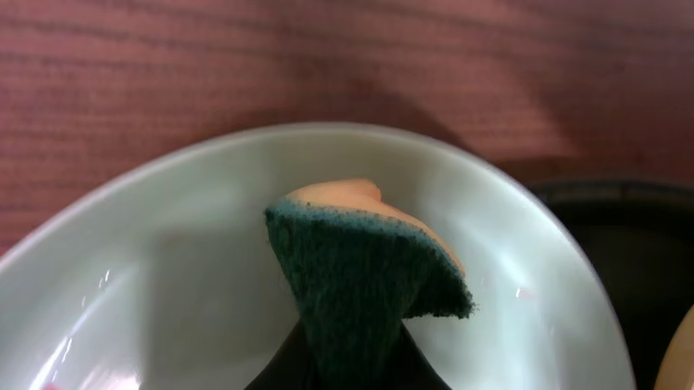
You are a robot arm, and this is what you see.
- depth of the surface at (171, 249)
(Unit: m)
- The surface at (171, 249) sits 0.114 m from the camera.
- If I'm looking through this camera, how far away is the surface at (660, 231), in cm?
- Along the camera's viewing axis, the surface at (660, 231) is 14.6 cm out.
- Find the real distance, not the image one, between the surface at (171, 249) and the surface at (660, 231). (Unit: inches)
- Measured in 3D, the distance from the surface at (171, 249) to the surface at (660, 231) is 7.5 in.
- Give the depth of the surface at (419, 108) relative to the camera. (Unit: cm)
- In this image, the depth of the surface at (419, 108) is roughly 14.8 cm.
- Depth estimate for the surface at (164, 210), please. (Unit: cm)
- The surface at (164, 210) lies at roughly 11.4 cm from the camera.
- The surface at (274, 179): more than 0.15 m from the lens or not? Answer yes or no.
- no
